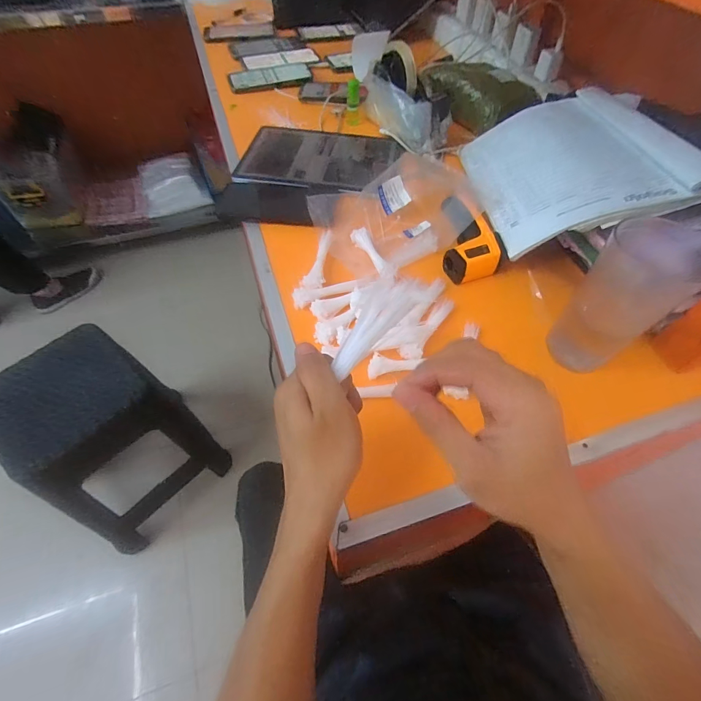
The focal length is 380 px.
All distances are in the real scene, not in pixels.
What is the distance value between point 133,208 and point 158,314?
1.577 feet

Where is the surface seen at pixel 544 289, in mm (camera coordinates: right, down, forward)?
(233, -73, 457)

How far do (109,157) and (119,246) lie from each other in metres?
0.365

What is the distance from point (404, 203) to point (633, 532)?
90.3 centimetres

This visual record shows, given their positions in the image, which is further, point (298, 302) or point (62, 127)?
point (62, 127)

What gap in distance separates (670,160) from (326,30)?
33.15 inches

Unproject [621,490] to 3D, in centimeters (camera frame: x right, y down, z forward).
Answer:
(62.2, 32.2, 87.7)

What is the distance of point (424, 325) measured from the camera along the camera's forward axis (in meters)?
0.432

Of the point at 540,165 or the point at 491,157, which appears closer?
the point at 540,165

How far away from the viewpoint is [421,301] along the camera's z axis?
45.2 cm

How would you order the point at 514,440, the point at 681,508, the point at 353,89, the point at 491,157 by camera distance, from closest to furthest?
1. the point at 514,440
2. the point at 491,157
3. the point at 353,89
4. the point at 681,508

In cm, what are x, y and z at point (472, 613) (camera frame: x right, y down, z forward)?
(15.9, 34.3, 49.8)

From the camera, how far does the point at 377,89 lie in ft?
2.127

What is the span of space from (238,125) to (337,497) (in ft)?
2.311

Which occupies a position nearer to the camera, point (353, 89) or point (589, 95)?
point (589, 95)

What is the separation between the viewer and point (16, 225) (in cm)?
145.9

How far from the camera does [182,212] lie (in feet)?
5.800

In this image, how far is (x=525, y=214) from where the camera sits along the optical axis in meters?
0.482

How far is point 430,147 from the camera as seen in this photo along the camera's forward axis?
2.066 feet

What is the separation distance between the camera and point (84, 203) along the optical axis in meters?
1.621

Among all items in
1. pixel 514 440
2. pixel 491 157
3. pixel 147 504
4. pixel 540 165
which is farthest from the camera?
pixel 147 504

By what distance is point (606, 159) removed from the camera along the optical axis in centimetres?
47.4
